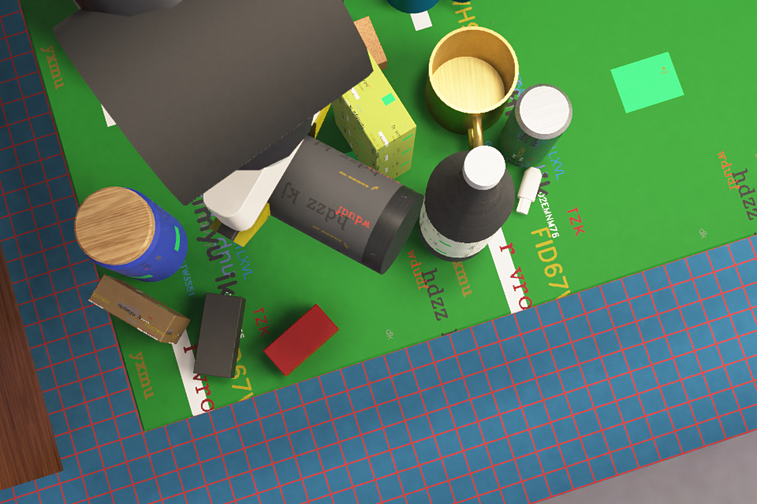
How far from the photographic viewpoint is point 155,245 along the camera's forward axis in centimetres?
88.5

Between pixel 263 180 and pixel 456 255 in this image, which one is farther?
pixel 456 255

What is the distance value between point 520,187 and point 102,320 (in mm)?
971

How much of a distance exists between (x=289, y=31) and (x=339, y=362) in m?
0.602

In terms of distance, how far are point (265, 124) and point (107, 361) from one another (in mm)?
1350

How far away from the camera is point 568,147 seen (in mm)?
1030

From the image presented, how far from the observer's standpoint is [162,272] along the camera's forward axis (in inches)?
38.16

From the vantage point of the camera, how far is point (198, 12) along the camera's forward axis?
435mm

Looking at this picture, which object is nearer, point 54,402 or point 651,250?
point 651,250

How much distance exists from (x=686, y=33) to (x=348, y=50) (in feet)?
2.274

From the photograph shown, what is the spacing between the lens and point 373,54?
40.01 inches

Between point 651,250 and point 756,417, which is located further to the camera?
point 756,417

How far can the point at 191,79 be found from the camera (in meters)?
0.435

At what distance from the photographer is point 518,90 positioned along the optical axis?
1.038 meters

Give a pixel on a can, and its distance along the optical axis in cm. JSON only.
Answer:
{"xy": [535, 124], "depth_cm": 89.6}

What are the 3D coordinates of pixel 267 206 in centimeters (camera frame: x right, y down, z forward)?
(-7.3, -3.0, 64.4)

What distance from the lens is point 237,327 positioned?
3.214 feet

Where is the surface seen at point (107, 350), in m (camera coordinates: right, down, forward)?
(-0.477, 0.174, 1.722)
